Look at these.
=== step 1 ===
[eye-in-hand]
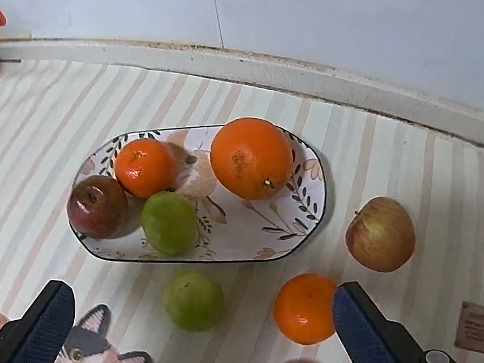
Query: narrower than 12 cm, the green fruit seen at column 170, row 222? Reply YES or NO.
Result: YES.
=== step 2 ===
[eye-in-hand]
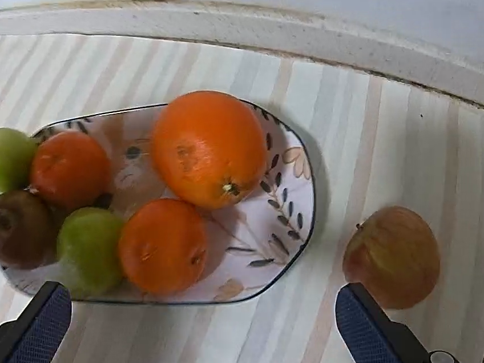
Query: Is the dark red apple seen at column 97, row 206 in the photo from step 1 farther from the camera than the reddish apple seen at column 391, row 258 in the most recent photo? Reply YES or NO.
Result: YES.
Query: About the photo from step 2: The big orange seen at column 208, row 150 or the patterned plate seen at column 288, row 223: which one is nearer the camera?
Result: The big orange.
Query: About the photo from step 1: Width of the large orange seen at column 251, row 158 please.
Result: 7.9 cm.
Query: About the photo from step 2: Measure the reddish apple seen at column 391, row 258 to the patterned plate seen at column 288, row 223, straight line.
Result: 8.0 cm.
